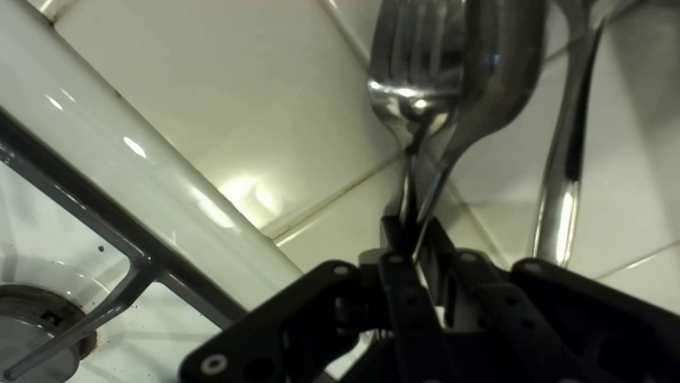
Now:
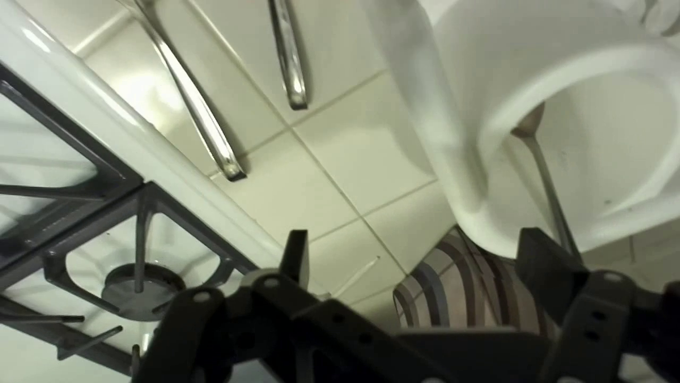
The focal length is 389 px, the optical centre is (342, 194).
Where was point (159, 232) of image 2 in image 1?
out of view
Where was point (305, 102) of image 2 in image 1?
hidden
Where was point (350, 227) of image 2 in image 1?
out of view
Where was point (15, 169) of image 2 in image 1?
[150, 346]
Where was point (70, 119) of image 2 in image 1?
[237, 306]
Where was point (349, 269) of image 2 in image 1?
out of view
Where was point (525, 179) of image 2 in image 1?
out of view
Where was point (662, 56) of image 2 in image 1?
out of view
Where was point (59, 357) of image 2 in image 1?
out of view
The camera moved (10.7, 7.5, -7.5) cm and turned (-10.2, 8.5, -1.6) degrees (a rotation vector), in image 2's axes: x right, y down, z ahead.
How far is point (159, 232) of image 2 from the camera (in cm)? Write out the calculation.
In image 1: out of view, so can't triangulate
Estimated depth ≈ 40.1 cm
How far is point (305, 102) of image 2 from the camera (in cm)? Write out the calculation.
In image 1: hidden, so can't triangulate
Estimated depth ≈ 27.9 cm
